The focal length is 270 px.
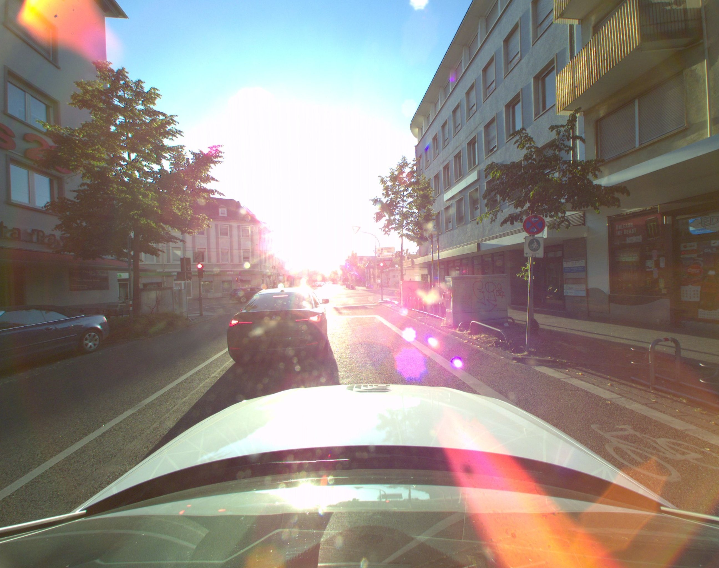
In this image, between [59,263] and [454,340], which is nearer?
[454,340]

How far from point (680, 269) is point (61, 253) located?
1895 cm

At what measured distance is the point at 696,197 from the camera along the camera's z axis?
247 inches

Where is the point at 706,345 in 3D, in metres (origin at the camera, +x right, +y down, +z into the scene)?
(6.71, 1.23, 5.29)

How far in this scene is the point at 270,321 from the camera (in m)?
4.67

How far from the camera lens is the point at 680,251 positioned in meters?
6.95

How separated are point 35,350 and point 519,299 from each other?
16537mm

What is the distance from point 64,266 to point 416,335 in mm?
11990

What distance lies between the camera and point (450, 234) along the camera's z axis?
64.3ft

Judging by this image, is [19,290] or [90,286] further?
[90,286]

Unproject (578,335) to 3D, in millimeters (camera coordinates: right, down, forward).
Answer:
(5278, 1293, 6643)

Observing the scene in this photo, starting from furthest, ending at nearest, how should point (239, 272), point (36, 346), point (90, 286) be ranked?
point (239, 272) → point (90, 286) → point (36, 346)

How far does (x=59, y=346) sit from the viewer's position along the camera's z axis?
6.21 meters

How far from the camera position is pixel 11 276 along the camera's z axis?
953cm

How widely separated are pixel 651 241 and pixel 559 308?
429 centimetres

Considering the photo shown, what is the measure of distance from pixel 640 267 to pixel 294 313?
9.80 metres

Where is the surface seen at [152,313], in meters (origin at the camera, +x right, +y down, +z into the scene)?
(-8.10, 1.19, 10.28)

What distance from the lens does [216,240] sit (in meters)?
38.5

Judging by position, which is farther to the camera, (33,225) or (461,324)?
(33,225)

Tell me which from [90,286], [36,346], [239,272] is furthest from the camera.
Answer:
[239,272]

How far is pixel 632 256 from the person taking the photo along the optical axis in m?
8.02

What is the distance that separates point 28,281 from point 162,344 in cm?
695

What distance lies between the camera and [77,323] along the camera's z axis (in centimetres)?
668
